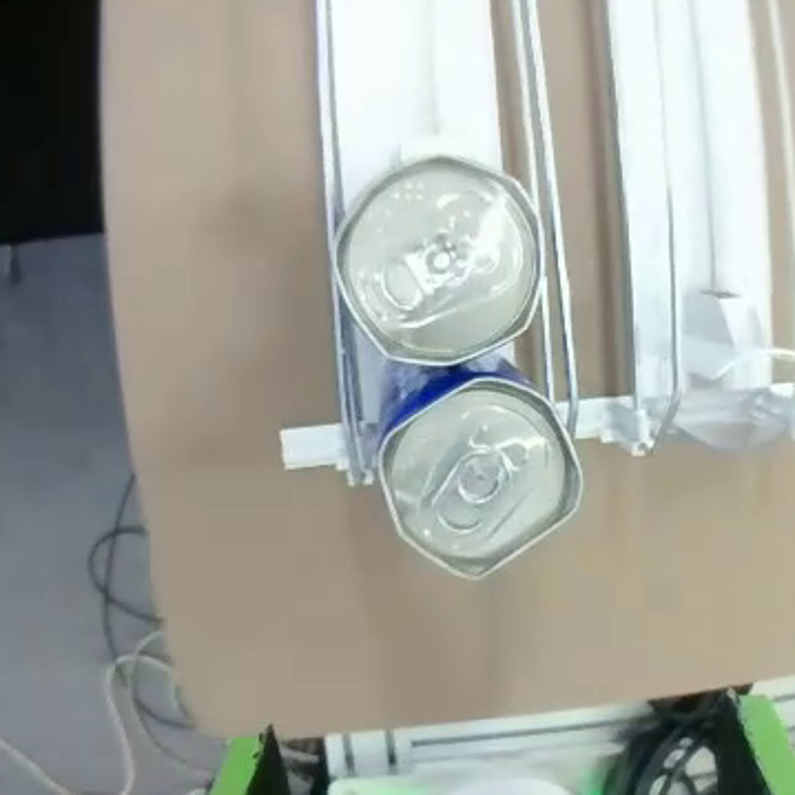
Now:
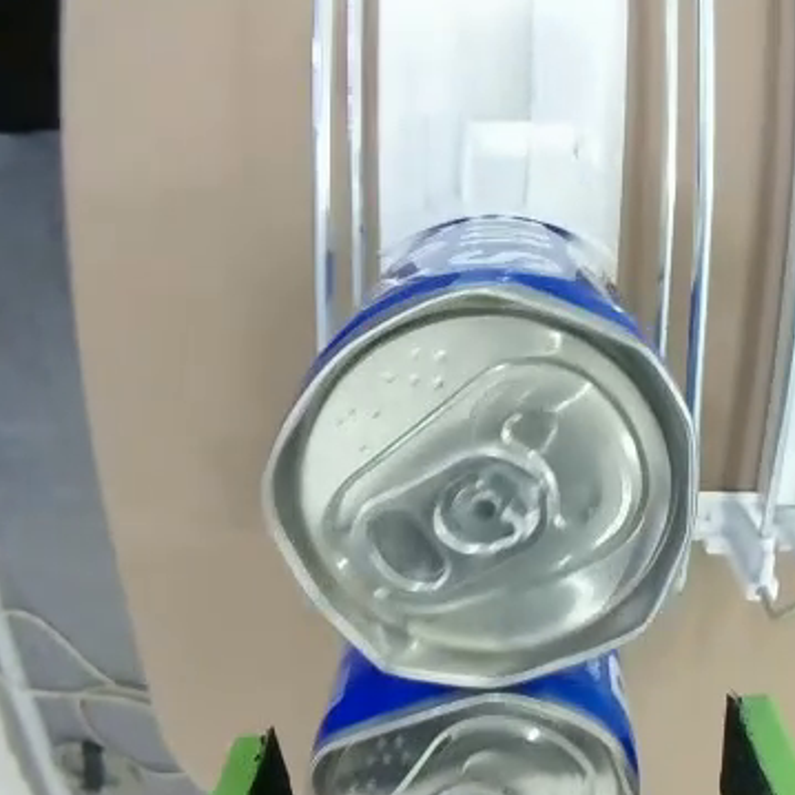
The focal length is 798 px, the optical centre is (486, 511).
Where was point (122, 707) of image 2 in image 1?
out of view
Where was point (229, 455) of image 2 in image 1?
[234, 405]
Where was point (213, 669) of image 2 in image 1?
[222, 600]
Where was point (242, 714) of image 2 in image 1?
[247, 640]
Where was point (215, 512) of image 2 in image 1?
[223, 455]
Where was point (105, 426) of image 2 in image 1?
[135, 393]
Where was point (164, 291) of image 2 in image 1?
[183, 283]
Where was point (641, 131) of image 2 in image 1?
[510, 143]
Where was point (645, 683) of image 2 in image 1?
[572, 565]
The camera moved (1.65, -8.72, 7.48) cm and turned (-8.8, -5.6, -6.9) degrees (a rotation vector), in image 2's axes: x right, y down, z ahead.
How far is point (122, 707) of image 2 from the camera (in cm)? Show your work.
In image 1: out of view, so can't triangulate
Depth by eye ≈ 147.5 cm
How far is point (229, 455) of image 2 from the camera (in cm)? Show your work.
In image 1: (234, 405)
Lens distortion: too large to triangulate
Depth by eye ≈ 24.7 cm
